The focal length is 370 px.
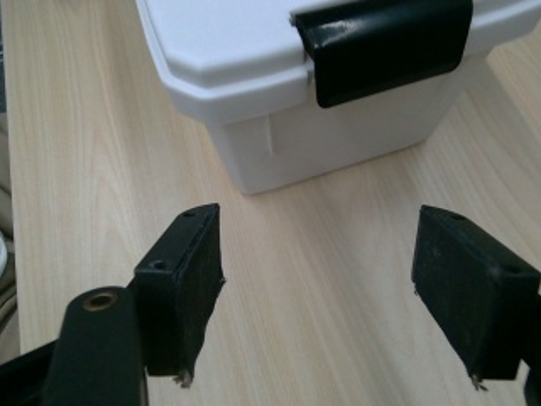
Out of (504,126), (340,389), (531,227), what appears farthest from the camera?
(504,126)

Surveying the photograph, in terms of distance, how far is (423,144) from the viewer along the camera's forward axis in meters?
0.28

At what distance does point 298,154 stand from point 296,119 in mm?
42

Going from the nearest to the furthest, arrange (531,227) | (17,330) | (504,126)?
(531,227) < (504,126) < (17,330)

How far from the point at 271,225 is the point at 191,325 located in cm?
19.0

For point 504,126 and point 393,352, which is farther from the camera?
point 504,126

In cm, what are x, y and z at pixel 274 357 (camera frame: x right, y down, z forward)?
(0.3, 9.9, 23.4)

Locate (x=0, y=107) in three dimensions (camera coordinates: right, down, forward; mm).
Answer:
(-811, -288, 1124)

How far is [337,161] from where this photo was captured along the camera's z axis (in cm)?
25.7

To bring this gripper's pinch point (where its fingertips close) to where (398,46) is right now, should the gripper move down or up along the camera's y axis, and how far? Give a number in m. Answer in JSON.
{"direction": "up", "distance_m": 0.067}

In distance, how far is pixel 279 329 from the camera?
0.24m

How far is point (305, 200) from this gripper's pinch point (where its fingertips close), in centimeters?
15.9

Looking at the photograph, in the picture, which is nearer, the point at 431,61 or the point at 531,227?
the point at 431,61

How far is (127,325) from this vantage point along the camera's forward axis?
61 mm

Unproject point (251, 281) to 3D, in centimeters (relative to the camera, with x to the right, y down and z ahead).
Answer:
(-1.3, 5.4, 25.2)

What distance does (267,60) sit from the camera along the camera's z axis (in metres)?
0.14

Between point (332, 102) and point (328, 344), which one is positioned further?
point (328, 344)

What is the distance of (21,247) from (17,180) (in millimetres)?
57

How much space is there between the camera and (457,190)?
266 millimetres

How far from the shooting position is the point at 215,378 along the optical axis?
0.762 ft

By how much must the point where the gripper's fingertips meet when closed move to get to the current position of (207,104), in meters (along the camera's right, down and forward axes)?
(-0.037, -0.045, 0.032)

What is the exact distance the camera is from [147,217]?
27.4 centimetres

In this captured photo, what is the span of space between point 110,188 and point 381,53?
0.22 metres

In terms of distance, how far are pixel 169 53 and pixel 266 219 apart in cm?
15.0

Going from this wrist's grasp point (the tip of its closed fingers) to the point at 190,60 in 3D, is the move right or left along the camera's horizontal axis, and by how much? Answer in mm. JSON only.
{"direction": "left", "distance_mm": 42}

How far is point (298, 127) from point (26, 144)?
24.1cm

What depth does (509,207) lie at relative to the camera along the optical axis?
0.852 ft
